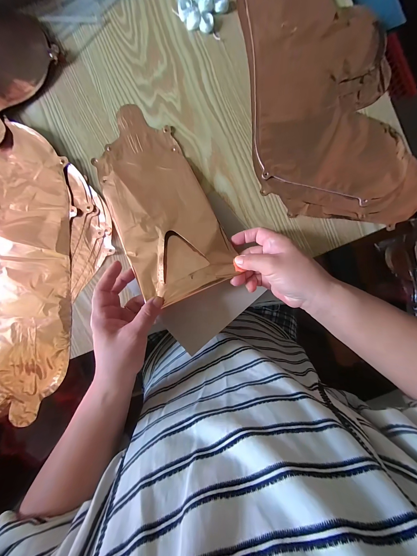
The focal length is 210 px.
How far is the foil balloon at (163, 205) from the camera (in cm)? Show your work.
Edge pixels: (120, 106), (201, 289)
Real span ≈ 28.4 cm
Span in the image = sqrt((201 - 120)^2 + (289 - 106)^2) = 200 px
Distance = focal length * real span / span in the image = 210 * 28.4 / 200 = 29.8 cm
